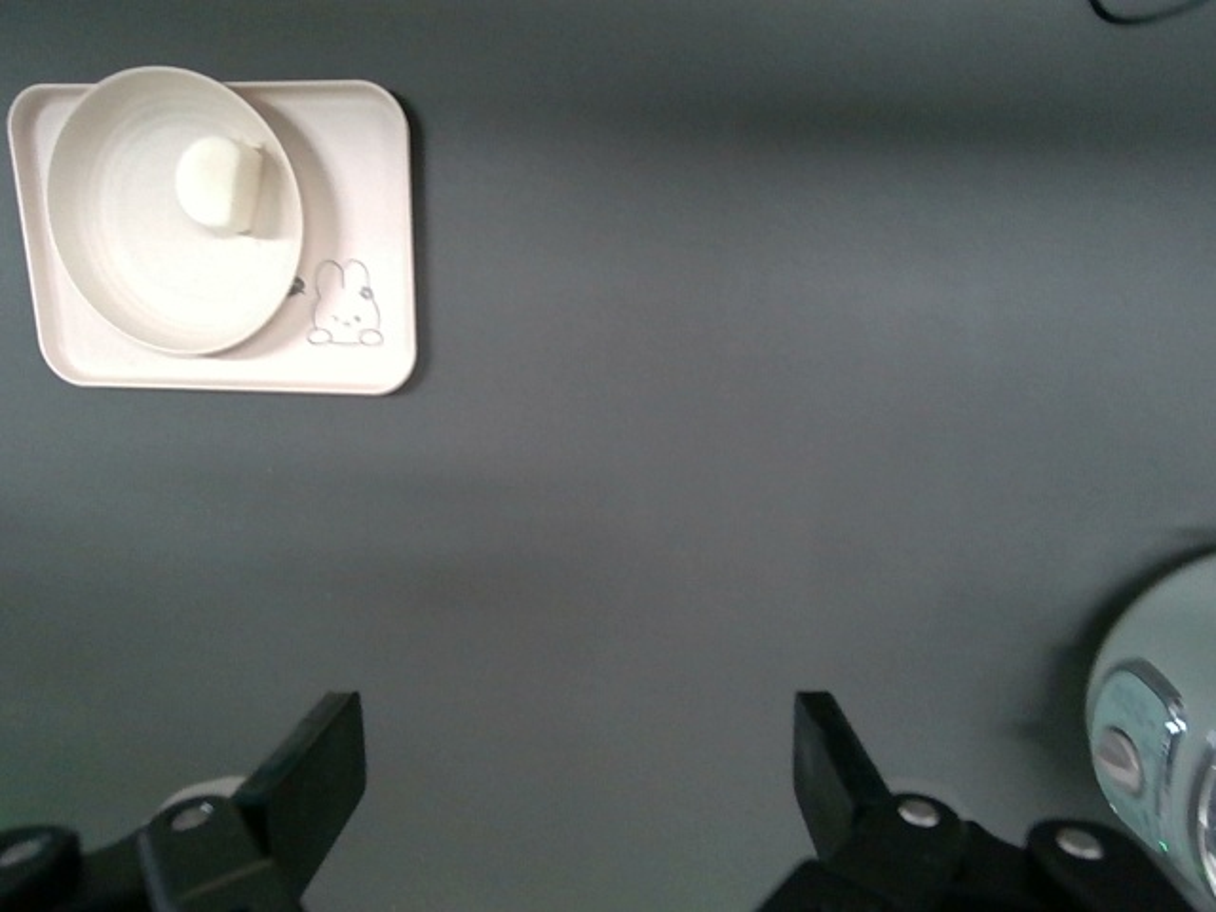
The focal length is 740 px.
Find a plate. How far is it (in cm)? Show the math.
Pixel: (187, 289)
Endpoints: (54, 150), (296, 271)
Size in the image = sqrt((296 - 54)**2 + (271 - 150)**2) = 271 px
True size ~ 18.8 cm
Depth = focal length * true size / size in the image = 740 * 18.8 / 271 = 51.3 cm
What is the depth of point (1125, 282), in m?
0.500
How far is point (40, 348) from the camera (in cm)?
57.2
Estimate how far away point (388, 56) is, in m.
0.518
